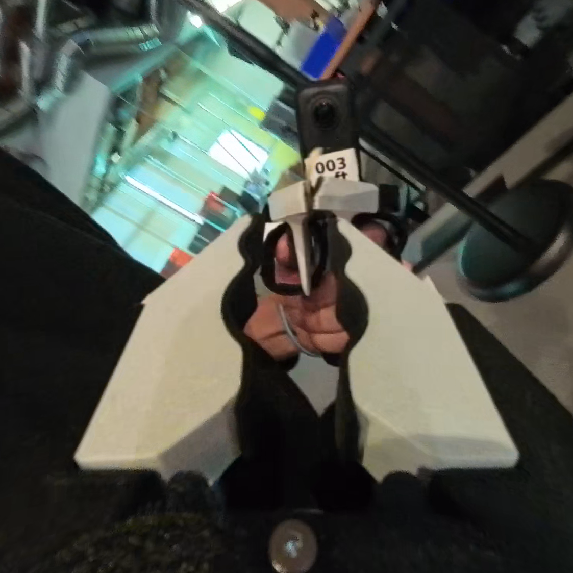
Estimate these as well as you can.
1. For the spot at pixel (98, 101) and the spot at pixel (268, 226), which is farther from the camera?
the spot at pixel (98, 101)
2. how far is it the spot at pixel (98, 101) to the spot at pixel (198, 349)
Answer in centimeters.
402.0 centimetres
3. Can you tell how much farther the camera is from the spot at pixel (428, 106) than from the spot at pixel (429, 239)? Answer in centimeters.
25.1 centimetres
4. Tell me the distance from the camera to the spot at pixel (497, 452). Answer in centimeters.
6.5 centimetres
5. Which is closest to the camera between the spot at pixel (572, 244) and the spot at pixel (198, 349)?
the spot at pixel (198, 349)
